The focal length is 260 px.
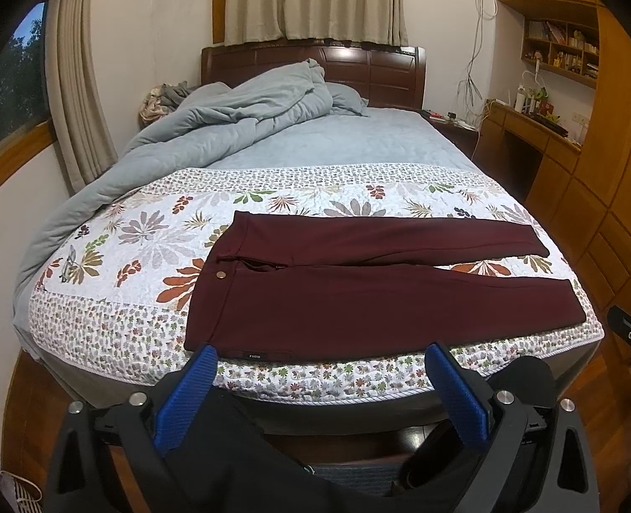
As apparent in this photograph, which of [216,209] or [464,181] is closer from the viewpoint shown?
[216,209]

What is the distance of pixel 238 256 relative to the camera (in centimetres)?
51.1

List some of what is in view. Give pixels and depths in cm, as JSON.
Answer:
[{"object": "floral quilt", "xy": [124, 253], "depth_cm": 52.9}, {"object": "pants", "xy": [363, 295], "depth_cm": 44.5}, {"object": "small brass button", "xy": [221, 274], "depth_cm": 47.9}, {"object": "rumpled grey duvet", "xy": [221, 127], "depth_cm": 105.5}]

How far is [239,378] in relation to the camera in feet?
1.163

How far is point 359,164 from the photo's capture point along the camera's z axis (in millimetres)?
911

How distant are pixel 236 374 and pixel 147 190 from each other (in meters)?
0.750

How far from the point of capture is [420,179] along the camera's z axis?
0.808m

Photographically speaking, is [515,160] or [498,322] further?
[515,160]

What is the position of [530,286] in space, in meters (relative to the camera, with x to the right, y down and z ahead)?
(0.498, 0.061, 0.443)

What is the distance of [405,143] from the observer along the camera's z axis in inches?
43.34

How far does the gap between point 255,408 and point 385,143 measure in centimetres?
114.7

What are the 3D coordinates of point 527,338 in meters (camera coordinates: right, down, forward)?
(0.425, 0.157, 0.368)

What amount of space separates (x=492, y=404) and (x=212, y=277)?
486 mm

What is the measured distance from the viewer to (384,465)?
1.892 feet

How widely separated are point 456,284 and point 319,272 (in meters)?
0.274

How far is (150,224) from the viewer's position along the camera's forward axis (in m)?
0.633

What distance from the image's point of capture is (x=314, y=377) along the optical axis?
1.188 feet

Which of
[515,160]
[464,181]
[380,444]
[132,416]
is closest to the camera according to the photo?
[132,416]
